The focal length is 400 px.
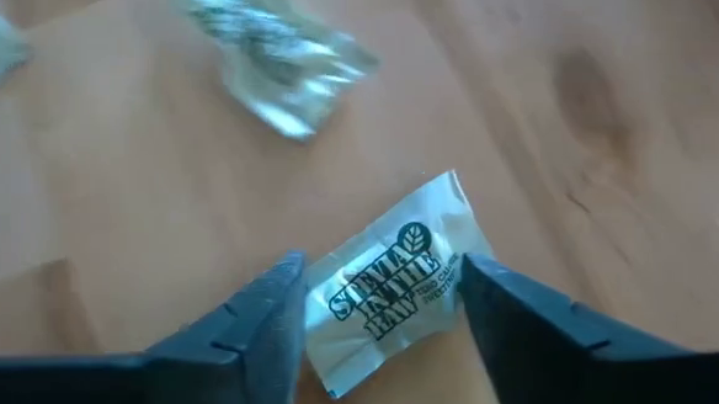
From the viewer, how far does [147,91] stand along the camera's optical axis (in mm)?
98

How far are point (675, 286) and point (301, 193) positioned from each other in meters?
0.10

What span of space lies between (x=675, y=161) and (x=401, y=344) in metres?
0.09

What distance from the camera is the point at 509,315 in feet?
0.27

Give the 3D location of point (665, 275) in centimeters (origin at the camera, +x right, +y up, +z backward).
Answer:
(7.8, -1.9, -10.3)

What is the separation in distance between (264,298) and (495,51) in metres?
0.08

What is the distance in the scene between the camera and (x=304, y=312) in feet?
0.32

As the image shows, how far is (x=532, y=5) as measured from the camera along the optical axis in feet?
0.35

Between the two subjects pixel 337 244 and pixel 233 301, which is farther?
pixel 337 244

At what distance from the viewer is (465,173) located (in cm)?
10.2

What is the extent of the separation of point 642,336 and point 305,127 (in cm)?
7.9

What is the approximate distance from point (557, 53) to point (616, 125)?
2.4cm

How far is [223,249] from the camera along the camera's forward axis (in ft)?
0.32

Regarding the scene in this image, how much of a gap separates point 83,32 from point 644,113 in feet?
0.48

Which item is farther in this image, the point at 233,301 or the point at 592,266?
the point at 592,266

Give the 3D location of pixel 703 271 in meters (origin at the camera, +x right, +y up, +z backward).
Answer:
(0.088, -0.018, -0.104)

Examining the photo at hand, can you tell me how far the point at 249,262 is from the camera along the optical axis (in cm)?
9.6

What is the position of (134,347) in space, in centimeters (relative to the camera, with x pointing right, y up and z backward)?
(-5.3, -3.5, -9.3)

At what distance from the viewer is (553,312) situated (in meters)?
0.07

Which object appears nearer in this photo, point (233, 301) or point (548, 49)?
point (233, 301)

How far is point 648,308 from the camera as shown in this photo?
10.2 cm
